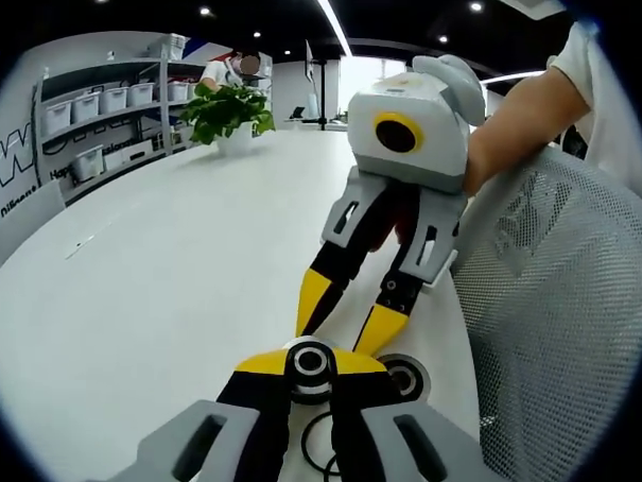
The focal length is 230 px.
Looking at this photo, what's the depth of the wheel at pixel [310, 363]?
About 11.9 cm.
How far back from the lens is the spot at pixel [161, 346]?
About 13.1 cm.
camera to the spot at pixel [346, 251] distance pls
About 14.7 cm.
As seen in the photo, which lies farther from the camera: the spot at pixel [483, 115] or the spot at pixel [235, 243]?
The spot at pixel [235, 243].
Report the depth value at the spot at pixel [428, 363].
About 13.2 cm.
